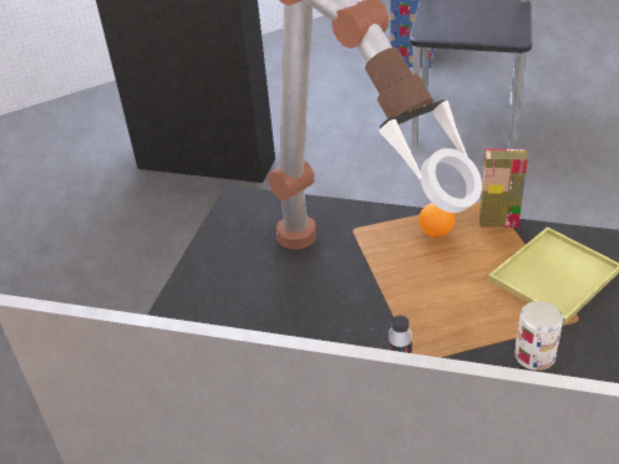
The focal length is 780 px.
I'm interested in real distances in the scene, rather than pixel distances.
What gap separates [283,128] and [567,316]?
65.1cm

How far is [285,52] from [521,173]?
22.19 inches

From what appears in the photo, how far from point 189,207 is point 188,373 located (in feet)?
5.87

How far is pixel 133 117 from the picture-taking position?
289.9cm

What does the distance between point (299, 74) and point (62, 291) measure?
145.0 cm

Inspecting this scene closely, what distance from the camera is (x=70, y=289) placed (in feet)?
8.37

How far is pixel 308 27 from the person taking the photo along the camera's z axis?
4.407 feet

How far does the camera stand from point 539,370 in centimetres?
137.2

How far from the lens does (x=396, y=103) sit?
1.25 m

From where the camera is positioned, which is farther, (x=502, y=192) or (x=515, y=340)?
(x=502, y=192)

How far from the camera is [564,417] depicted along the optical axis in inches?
37.70

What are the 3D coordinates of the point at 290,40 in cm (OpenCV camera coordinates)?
(-3.2, -33.1, 135.5)

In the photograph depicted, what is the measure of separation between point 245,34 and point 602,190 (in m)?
1.38

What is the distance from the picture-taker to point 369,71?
4.196 feet

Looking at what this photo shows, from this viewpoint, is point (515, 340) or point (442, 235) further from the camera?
point (442, 235)

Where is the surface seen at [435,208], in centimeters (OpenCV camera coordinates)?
(26.8, -5.1, 164.9)

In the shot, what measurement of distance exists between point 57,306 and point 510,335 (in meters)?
0.81

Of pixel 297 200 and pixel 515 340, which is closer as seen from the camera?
pixel 515 340

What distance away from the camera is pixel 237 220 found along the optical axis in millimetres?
1776

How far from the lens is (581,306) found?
1.48 m

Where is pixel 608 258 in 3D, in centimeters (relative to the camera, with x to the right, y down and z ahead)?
(61.9, 5.4, 157.2)
